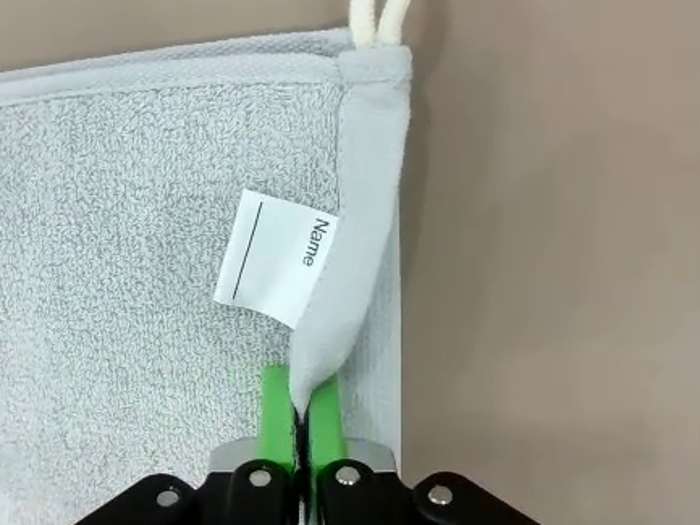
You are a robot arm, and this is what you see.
Query: How far is point (175, 39) from me, looking through this camera? (Unit: mm)
Result: roughly 143 mm
Query: For this image, is the white name label seen at (277, 254) less than 70 mm away from the camera? Write 1 for yes and 0 for no.
Result: 0
Query: How far would I have to move to get from the white name label seen at (277, 254) to point (516, 8) in a straight line? (Unit: mm)
Result: roughly 88 mm
Query: Distance of point (516, 8) from the lens? (Unit: mm)
Result: roughly 136 mm
